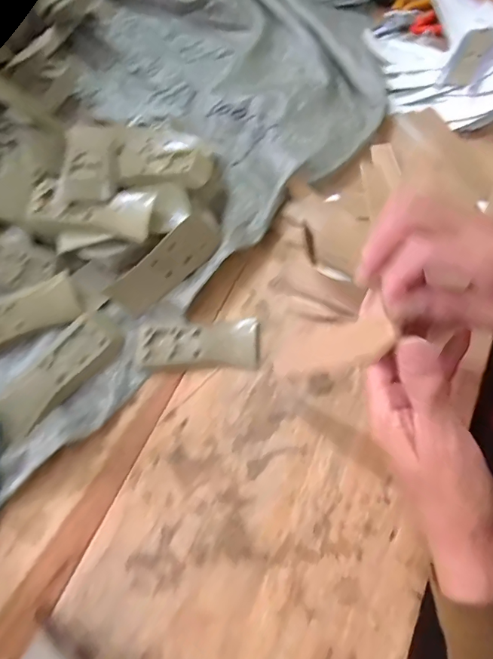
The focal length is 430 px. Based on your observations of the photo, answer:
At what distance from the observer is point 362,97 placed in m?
0.43

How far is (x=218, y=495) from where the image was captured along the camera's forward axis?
367 millimetres

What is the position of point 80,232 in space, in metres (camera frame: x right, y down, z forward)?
(-0.136, -0.086, 0.381)

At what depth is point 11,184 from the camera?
0.42 m

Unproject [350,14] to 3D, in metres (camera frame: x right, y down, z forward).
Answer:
(0.128, -0.398, 0.466)

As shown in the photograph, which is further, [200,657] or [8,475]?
[8,475]

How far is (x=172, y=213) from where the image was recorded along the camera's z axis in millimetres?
384

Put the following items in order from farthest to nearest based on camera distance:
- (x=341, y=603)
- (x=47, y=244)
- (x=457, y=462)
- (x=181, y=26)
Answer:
1. (x=181, y=26)
2. (x=47, y=244)
3. (x=341, y=603)
4. (x=457, y=462)

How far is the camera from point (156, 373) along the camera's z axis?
1.322ft

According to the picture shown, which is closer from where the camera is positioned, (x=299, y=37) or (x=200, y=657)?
(x=200, y=657)

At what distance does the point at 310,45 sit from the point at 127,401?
426mm

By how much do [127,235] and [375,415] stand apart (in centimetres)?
25.1

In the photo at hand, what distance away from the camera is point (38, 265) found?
409mm

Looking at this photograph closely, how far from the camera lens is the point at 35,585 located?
37.6cm

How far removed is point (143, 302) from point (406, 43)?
1.441 ft

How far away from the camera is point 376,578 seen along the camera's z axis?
336 millimetres

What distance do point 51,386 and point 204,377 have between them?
11.8 cm

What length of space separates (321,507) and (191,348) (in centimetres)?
16.3

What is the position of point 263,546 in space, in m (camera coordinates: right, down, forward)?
(0.018, 0.155, 0.354)

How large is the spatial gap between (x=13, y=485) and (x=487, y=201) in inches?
18.48

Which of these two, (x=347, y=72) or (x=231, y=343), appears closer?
(x=231, y=343)

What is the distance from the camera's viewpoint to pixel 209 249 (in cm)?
39.3

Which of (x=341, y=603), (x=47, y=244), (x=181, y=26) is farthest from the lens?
(x=181, y=26)
